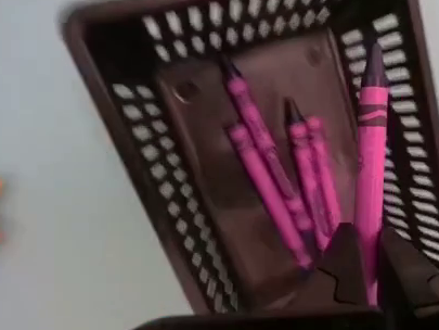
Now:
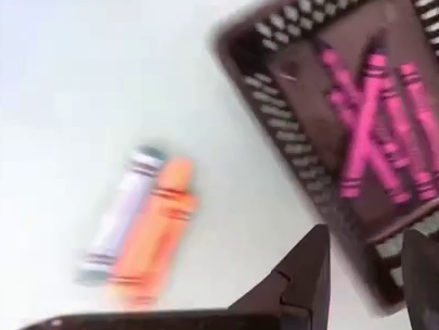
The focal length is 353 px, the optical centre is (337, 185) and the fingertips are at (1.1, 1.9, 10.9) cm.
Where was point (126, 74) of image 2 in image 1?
out of view
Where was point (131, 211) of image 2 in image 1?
out of view
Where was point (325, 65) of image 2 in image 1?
[232, 95]
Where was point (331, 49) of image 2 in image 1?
[241, 78]
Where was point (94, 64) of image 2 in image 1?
out of view
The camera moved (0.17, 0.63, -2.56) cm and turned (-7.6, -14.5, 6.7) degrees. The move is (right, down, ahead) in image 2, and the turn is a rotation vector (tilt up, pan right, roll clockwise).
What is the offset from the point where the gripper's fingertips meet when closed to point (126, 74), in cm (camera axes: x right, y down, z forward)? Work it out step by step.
In image 1: out of view, so can't triangulate
Depth ~ 15.0 cm
Right of the camera ~ -9.1 cm
Down from the camera ~ -4.8 cm
Offset = (right, down, depth) - fingertips = (-9.1, -4.8, 15.0) - (1.1, 1.9, 10.9) = (-10.2, -6.7, 4.1) cm
Between the fingers? no
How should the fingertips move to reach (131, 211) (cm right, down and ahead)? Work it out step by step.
In image 1: out of view, so can't triangulate
Depth ~ 16.3 cm
Right of the camera = (x - centre x) * depth / focal length = (131 - 337) * 16.3 / 353 = -9.5 cm
Down from the camera = (y - centre y) * depth / focal length = (211 - 185) * 16.3 / 353 = 1.2 cm
Offset = (right, down, depth) - fingertips = (-9.5, 1.2, 16.3) - (1.1, 1.9, 10.9) = (-10.6, -0.7, 5.4) cm
Between the fingers? no
